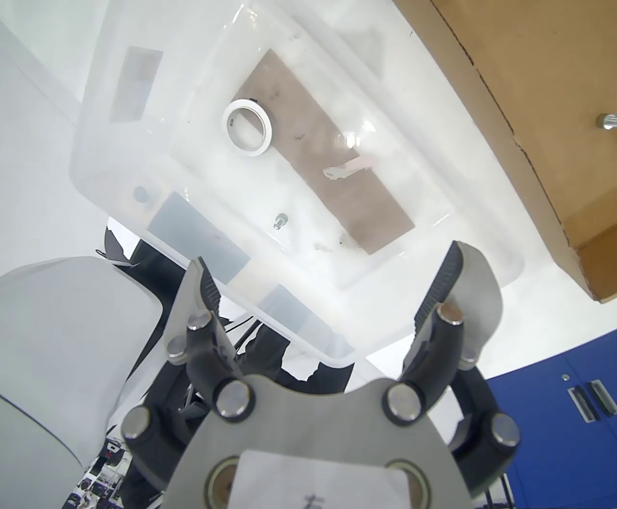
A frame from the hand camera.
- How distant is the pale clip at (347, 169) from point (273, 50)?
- ~121 millimetres
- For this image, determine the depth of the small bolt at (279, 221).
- ~261 millimetres
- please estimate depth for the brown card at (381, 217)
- ~253 millimetres
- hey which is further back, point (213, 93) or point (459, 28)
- point (213, 93)
